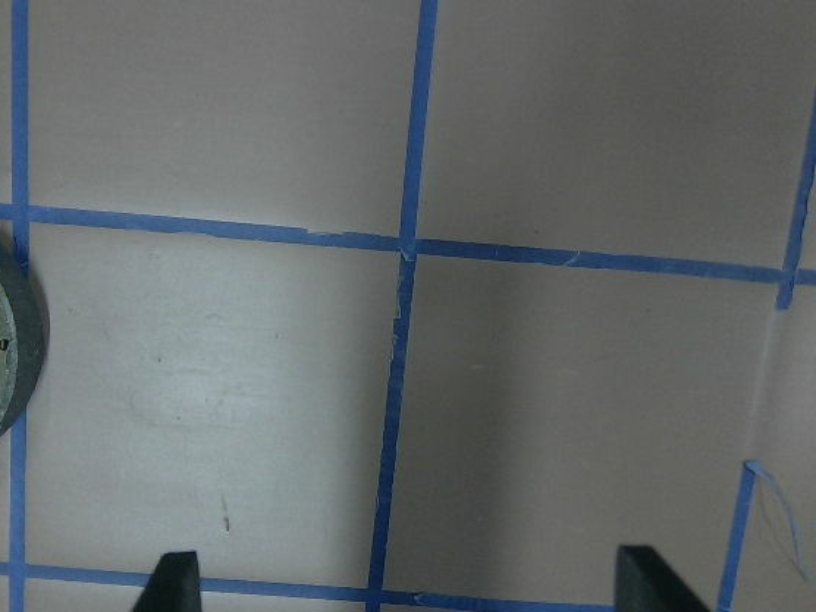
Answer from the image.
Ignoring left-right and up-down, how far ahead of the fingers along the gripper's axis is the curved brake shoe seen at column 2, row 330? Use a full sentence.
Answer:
The forward distance from the fingertips along the gripper's pointing direction to the curved brake shoe seen at column 2, row 330 is 10 inches.
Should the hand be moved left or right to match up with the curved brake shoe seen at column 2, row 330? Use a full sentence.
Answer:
The curved brake shoe seen at column 2, row 330 lies to the gripper's left.
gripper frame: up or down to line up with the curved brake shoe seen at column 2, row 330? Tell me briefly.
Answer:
Move up.
